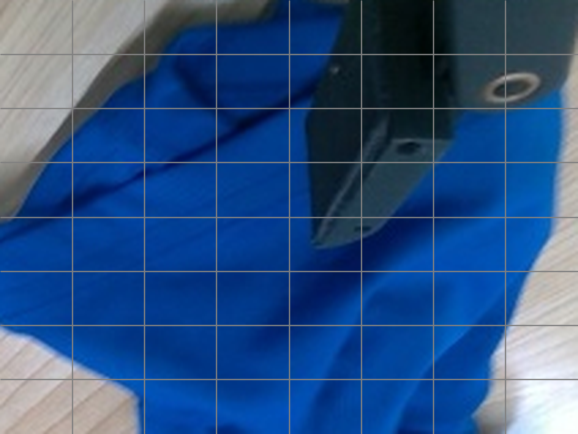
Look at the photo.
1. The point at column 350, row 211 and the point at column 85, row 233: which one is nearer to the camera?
It's the point at column 350, row 211.
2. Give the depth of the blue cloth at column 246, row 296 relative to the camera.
That's 14.3 centimetres.
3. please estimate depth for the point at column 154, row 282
I'd say 14.2 centimetres.
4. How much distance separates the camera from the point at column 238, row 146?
13.2 centimetres, roughly.
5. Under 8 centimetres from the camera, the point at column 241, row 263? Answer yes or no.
No
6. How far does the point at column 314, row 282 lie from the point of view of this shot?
The point at column 314, row 282 sits about 14.2 centimetres away.
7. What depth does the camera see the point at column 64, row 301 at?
Close to 13.9 centimetres.
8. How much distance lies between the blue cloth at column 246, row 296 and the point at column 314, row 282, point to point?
Just about 1.7 centimetres.
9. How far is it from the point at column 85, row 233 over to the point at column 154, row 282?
Roughly 2.1 centimetres.
